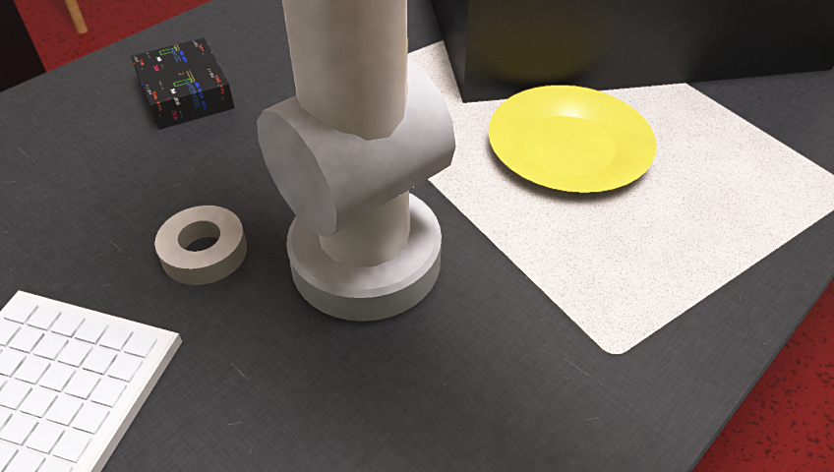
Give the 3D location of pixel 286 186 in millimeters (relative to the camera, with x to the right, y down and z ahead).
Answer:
(-84, -32, 454)

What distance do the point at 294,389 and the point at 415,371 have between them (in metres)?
0.08

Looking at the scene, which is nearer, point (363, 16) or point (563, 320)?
point (363, 16)

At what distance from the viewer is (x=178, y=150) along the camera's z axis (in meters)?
0.63

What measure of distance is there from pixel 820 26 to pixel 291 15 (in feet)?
1.80

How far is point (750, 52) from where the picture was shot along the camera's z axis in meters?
0.68

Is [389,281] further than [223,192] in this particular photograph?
No

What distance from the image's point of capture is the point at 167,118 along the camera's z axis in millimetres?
645

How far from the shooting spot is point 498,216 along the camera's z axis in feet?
1.87

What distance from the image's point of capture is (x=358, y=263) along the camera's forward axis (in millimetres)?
489

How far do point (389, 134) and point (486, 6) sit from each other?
242 mm

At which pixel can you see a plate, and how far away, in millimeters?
[572, 139], 630 millimeters

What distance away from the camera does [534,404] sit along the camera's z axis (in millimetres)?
458

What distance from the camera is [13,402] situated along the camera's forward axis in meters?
0.44

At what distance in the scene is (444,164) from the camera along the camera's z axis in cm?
45.7

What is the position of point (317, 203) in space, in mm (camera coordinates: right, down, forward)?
(-61, -20, 425)

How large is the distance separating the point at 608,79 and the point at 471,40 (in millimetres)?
148

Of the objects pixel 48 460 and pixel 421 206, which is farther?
pixel 421 206
